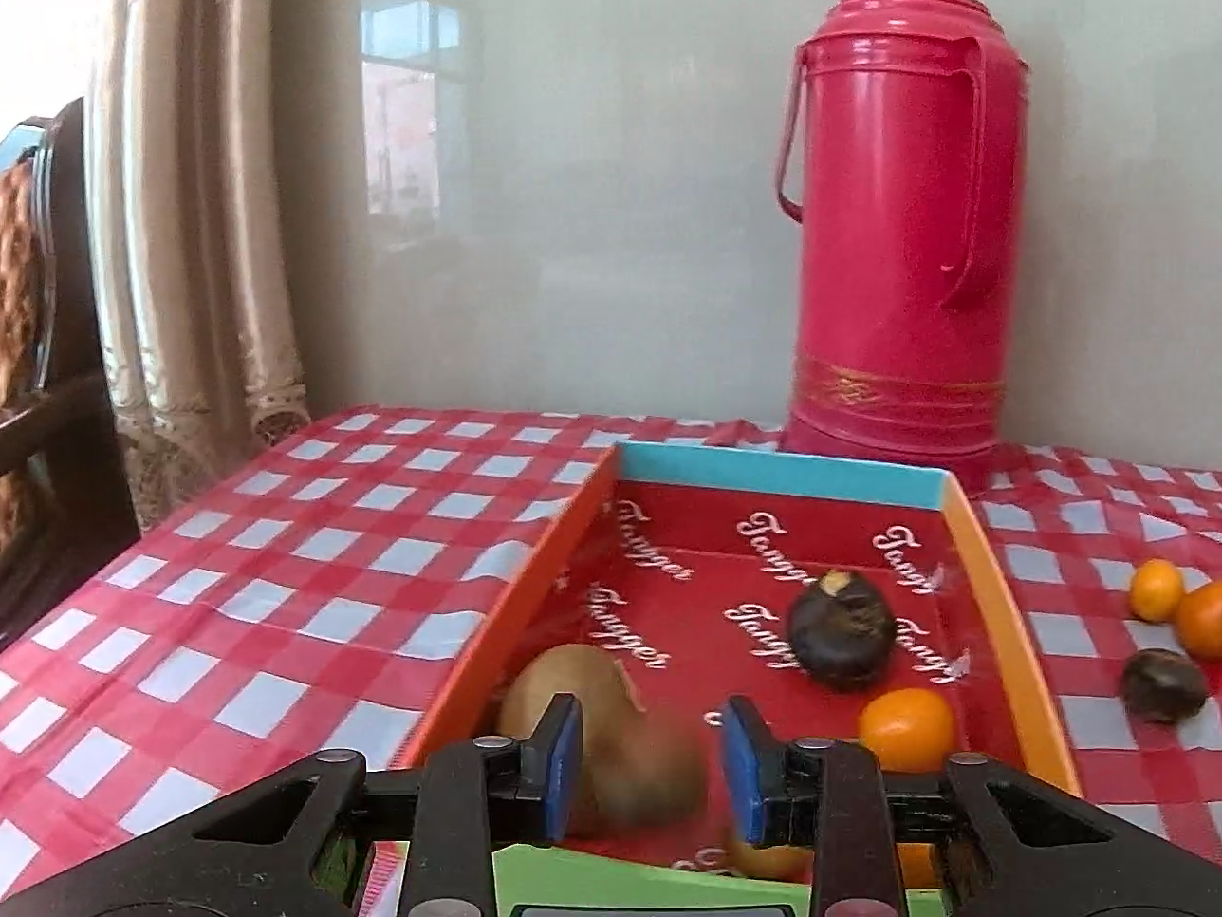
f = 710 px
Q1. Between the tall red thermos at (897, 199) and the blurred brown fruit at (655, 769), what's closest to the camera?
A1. The blurred brown fruit, it seems.

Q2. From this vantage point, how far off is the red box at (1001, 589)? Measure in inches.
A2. It's 8.9 inches away.

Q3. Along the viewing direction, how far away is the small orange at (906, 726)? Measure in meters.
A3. Its depth is about 0.212 meters.

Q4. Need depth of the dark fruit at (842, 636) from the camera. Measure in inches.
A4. Somewhere near 10.4 inches.

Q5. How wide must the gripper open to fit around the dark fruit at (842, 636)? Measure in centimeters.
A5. I'd say 4.7 centimeters.

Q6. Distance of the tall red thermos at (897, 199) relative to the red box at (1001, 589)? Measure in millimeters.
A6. Looks like 239 millimeters.

